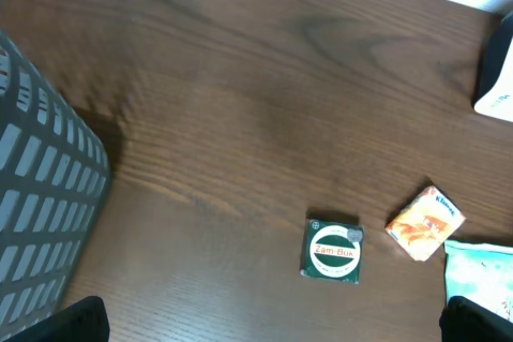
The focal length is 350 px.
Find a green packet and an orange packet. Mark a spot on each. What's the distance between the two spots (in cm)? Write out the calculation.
Green packet: at (494, 272), depth ≈ 38.5 cm
Orange packet: at (429, 220), depth ≈ 38.9 cm
Gap in the image plane ≈ 9.2 cm
Depth gap = 38.9 − 38.5 = 0.4 cm
Total distance = √(gap in the image plane² + depth gap²) = √(9.2² + 0.4²) = 9.2 cm
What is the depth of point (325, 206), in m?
0.416
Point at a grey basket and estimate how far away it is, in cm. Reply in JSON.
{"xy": [17, 167], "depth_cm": 21.2}
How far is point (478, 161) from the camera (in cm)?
43.5
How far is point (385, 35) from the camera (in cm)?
45.3
